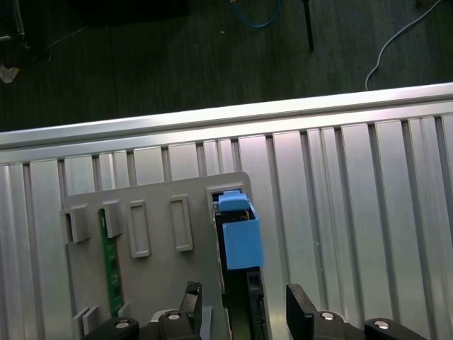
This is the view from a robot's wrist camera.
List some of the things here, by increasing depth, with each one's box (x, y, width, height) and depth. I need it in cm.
blue and black connector: [213, 190, 55, 150]; 15.7 cm
green circuit board: [98, 209, 26, 108]; 28.7 cm
gray plastic tray: [62, 173, 189, 167]; 30.4 cm

